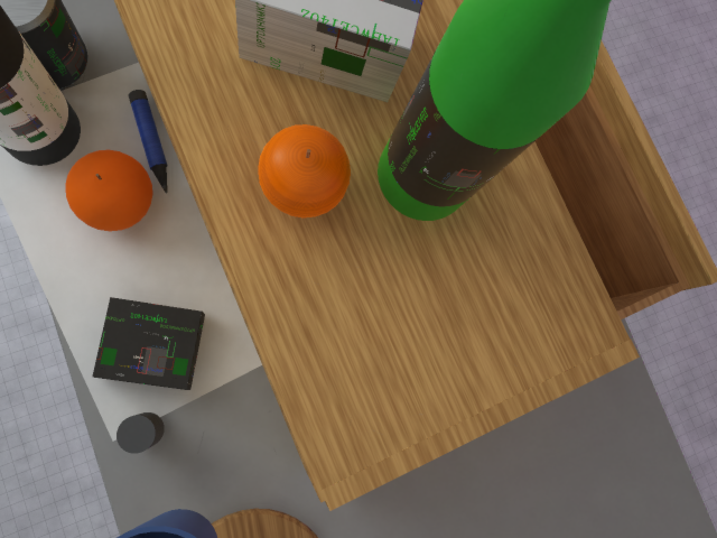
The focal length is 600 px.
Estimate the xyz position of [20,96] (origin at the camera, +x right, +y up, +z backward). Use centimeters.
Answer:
(-27.4, 14.0, -48.3)

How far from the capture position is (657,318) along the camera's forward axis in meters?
1.452

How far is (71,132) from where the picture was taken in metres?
0.587

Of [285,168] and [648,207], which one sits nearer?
[285,168]

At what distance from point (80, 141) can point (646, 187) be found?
0.557 m

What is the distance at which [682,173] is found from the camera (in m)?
1.538

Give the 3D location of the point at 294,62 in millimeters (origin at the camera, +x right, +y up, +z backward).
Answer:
(-49, 158, -455)

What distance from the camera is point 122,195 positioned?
0.542m

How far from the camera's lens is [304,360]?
43.4cm

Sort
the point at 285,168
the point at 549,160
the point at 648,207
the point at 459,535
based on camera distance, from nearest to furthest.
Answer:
1. the point at 285,168
2. the point at 648,207
3. the point at 459,535
4. the point at 549,160

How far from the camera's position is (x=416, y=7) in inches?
16.17

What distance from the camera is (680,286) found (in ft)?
1.779

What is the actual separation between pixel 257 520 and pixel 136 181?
1.102 feet

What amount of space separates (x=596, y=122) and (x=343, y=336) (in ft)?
1.074

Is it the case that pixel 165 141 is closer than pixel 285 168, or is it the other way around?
pixel 285 168

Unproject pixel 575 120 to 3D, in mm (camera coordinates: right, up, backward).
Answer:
(216, 148, -592)

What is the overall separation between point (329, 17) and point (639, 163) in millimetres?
320

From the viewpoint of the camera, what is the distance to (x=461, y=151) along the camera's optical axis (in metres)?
0.336

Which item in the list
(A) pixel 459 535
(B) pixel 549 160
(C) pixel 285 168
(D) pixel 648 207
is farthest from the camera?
(B) pixel 549 160

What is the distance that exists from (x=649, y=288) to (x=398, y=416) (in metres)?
0.309

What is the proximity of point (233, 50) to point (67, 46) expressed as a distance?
0.210 meters

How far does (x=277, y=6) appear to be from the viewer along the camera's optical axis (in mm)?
394
